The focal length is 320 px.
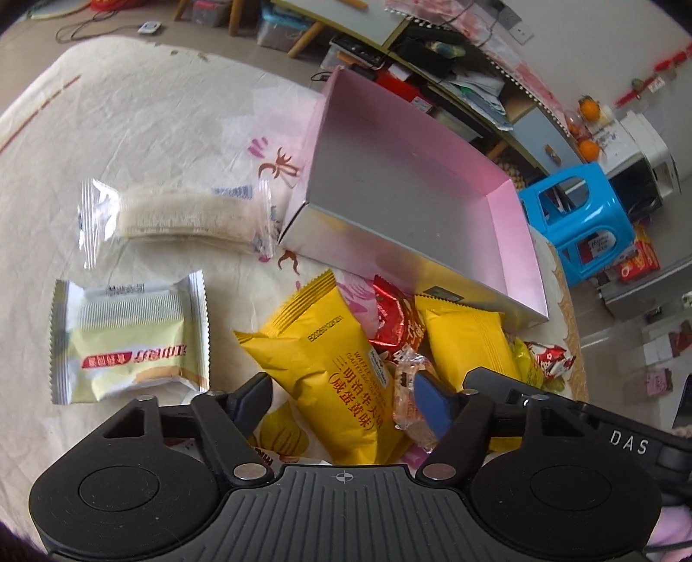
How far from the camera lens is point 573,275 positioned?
1.049 meters

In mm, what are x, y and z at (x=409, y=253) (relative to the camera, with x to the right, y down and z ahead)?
(38, -28, 191)

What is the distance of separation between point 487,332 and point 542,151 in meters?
1.241

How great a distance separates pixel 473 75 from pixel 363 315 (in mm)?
1090

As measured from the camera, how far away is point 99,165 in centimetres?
15.2

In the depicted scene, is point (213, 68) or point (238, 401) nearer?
point (238, 401)

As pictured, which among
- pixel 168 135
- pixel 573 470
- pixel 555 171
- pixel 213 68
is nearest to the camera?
pixel 573 470

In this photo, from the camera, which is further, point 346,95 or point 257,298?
point 346,95

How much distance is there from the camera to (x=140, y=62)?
0.620ft

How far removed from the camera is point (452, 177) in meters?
0.346

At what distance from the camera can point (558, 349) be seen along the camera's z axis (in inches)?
11.29

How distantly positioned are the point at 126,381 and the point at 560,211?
1.620m

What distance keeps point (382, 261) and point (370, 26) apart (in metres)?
0.933

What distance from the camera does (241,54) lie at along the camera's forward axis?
73.4 centimetres

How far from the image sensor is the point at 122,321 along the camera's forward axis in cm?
12.8

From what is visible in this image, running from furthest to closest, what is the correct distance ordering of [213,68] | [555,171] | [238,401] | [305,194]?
[555,171] > [213,68] > [305,194] > [238,401]

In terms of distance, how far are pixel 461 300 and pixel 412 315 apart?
0.055 m

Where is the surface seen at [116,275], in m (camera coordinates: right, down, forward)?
(-0.126, -0.013, 0.144)

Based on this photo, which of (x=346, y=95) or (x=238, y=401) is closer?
(x=238, y=401)

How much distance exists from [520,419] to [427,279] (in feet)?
0.456

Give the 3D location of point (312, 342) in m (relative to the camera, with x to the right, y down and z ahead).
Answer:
(-0.015, 0.020, 0.147)

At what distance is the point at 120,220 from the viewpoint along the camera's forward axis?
0.136 metres

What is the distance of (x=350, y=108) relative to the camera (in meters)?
0.283
